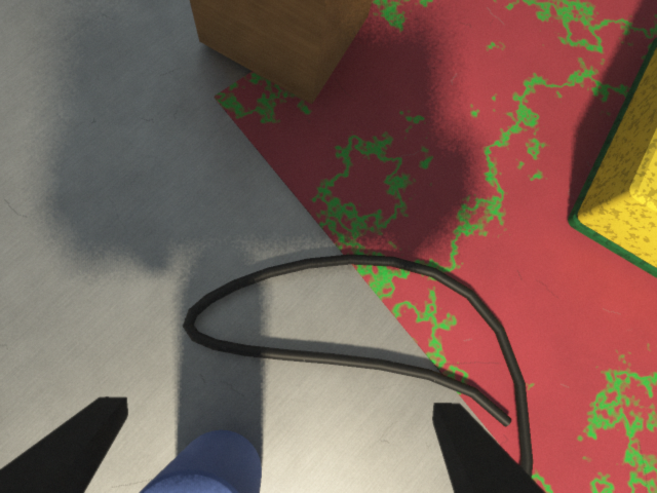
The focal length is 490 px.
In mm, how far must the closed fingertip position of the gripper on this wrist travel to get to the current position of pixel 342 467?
64

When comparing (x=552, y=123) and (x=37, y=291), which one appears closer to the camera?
(x=37, y=291)

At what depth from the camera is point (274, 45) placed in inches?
7.22

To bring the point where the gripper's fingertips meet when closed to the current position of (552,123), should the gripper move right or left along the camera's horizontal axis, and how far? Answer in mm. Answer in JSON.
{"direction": "right", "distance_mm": 113}

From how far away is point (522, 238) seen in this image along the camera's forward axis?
0.673 ft

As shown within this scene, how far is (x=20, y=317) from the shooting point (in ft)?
0.589

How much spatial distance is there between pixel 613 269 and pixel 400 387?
0.103m

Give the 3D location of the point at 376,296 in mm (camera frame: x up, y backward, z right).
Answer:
(-20, -195, 19)

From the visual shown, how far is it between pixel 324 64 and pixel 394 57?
4.4 centimetres

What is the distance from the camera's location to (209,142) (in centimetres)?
20.2

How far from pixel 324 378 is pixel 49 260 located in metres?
0.113

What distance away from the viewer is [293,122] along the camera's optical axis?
8.12 inches

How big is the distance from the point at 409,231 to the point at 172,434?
118 mm

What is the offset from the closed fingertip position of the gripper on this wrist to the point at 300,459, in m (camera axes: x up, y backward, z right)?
(-0.034, -0.048, 0.002)

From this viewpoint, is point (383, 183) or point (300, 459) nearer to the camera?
point (300, 459)

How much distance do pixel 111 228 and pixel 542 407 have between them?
0.180 meters

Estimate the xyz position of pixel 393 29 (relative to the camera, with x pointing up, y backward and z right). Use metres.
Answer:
(0.098, -0.222, 0.029)

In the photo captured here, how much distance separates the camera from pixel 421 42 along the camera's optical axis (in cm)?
22.2

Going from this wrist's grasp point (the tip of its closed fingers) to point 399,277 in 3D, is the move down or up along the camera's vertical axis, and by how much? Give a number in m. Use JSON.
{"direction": "up", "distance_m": 0.030}

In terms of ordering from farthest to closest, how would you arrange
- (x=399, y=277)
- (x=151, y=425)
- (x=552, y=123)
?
(x=552, y=123), (x=399, y=277), (x=151, y=425)

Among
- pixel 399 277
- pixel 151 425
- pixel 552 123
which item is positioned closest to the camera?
pixel 151 425

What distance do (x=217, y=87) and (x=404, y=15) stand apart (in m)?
0.092

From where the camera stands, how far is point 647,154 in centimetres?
17.5

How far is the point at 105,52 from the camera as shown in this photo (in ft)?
0.678

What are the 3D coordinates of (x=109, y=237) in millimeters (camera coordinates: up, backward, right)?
(3, -189, -84)

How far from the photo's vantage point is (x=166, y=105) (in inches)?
8.04
